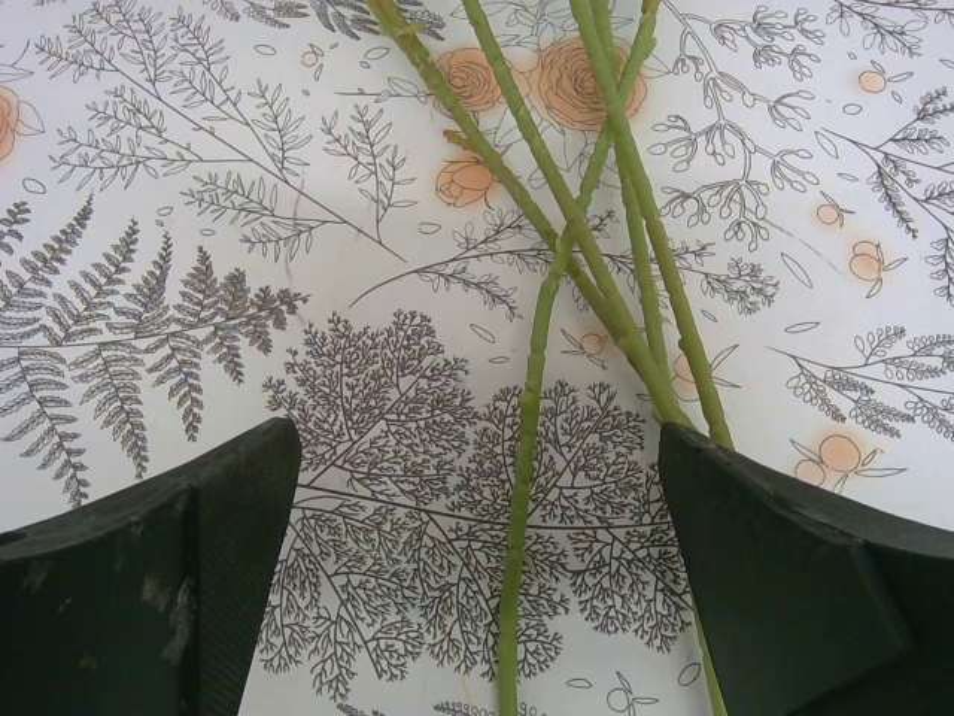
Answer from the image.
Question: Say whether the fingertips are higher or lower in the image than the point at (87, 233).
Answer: lower

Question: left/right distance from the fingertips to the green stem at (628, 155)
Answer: 4.7 centimeters to the right

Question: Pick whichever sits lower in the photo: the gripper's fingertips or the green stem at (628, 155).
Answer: the gripper's fingertips

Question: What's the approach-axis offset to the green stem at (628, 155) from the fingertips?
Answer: 8.6 centimeters

